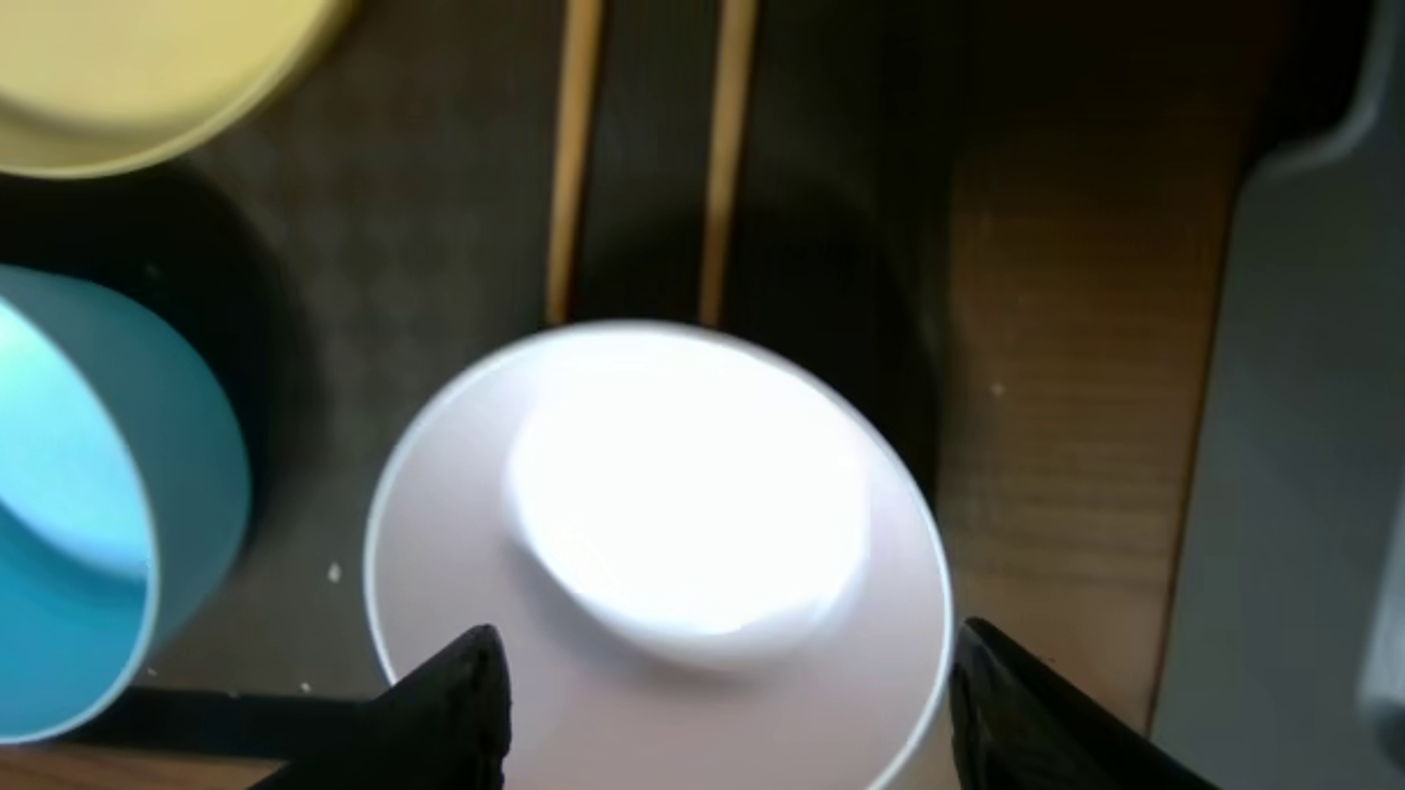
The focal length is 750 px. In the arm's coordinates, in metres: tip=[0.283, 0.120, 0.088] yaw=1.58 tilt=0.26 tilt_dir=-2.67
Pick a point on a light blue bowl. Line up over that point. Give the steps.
Light blue bowl: at (91, 617)
Where the gripper would land: (760, 486)
Error right in the image ≈ -0.191 m
Error up in the image ≈ -0.047 m
Image right, in the arm's axes = (cos(yaw), sin(yaw)) = (cos(1.58), sin(1.58)) = (-0.009, 1.000)
Image up, in the arm's axes = (-sin(yaw), cos(yaw)) = (-1.000, -0.009)
Move = error right × image right + error up × image up = -0.191 × (-0.009, 1.000) + (-0.047) × (-1.000, -0.009) = (0.049, -0.191) m
New position = tip + move = (0.283, 0.120) + (0.049, -0.191) = (0.332, -0.071) m
Length of the move = √(0.049² + (-0.191)²) = 0.197 m
Lined up before moving (within 0.02 m)? 0.197 ≥ 0.02, so no
